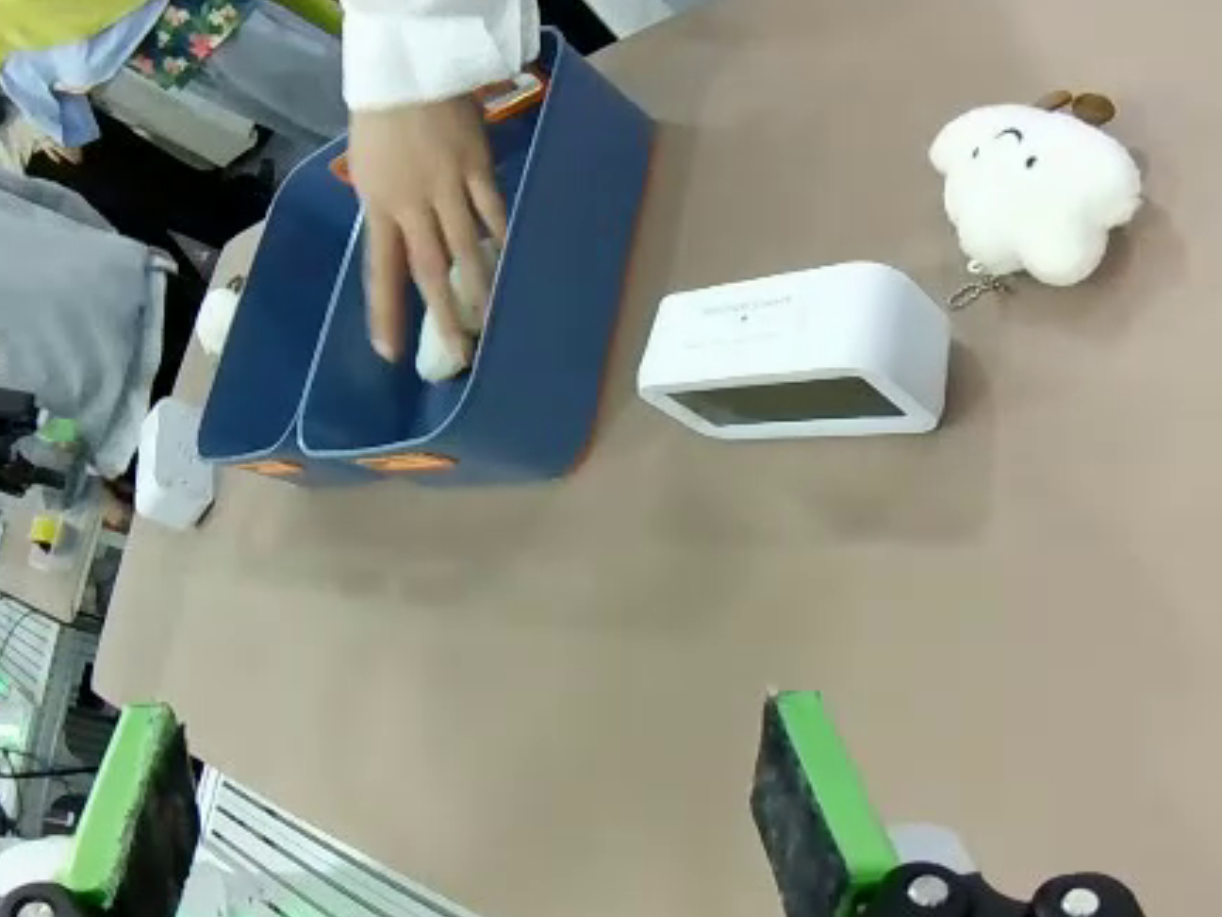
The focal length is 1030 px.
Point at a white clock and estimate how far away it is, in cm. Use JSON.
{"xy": [830, 349], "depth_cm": 39.1}
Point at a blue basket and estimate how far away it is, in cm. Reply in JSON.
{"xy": [516, 417], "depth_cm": 55.4}
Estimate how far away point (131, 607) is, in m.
1.12
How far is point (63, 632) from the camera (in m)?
2.09
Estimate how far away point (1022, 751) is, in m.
0.35
